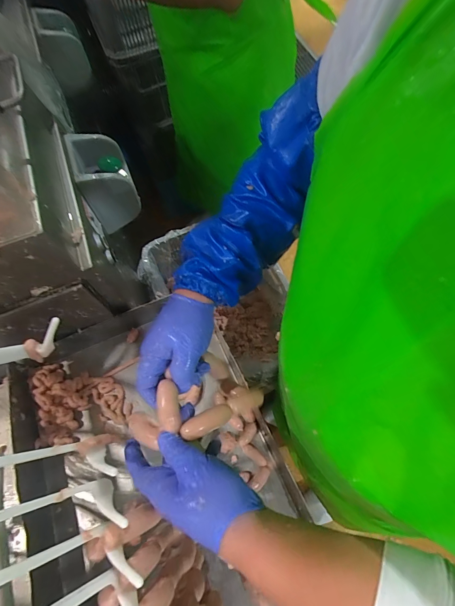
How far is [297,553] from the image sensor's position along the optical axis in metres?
0.240

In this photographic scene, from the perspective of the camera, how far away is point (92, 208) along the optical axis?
2.194 feet

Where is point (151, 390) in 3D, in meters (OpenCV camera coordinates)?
(-0.081, 0.093, 0.337)

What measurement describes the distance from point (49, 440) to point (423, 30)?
0.743 m

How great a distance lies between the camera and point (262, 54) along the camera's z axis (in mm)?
697

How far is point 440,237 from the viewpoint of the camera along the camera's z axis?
0.522 feet

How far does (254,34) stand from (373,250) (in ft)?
2.149

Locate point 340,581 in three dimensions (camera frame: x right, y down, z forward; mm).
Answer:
(80, 197, 225)

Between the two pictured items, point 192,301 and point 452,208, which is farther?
point 192,301

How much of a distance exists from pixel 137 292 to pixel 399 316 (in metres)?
0.853

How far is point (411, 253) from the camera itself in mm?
175

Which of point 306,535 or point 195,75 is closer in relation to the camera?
point 306,535

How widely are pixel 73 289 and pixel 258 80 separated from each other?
25.56 inches

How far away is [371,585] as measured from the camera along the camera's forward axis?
0.224m

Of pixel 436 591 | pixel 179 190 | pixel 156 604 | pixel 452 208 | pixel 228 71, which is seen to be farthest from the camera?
pixel 179 190

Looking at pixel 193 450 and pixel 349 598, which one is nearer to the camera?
pixel 349 598

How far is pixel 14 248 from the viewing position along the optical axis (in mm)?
424

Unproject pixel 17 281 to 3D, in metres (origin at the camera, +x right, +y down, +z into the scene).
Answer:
(-0.316, -0.032, 0.478)

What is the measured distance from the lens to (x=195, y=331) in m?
0.335

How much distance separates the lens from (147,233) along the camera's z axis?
187.2 centimetres

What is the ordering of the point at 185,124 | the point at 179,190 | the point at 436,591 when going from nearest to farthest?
the point at 436,591, the point at 185,124, the point at 179,190

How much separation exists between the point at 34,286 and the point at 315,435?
465 millimetres

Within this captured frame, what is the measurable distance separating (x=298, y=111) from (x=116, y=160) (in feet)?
1.739
